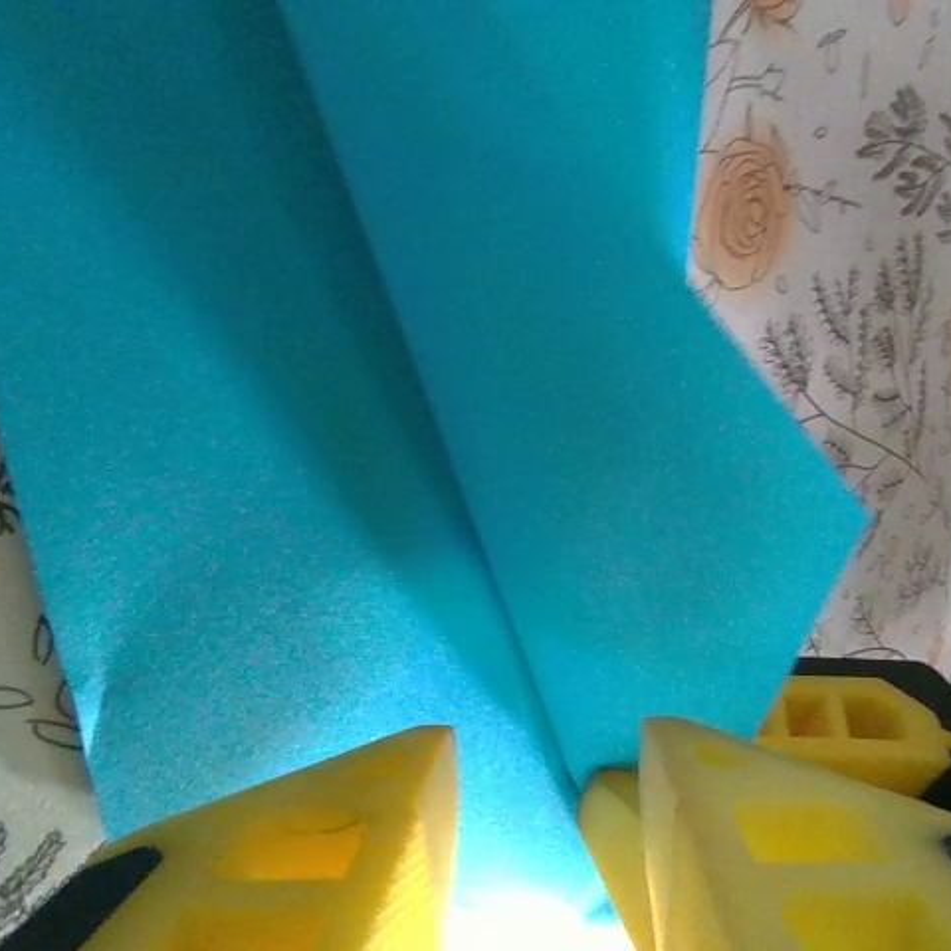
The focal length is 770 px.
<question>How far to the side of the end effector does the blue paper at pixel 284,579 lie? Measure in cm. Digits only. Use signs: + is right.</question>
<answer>-3.1</answer>
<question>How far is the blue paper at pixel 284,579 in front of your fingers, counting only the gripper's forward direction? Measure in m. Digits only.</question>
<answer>0.007</answer>
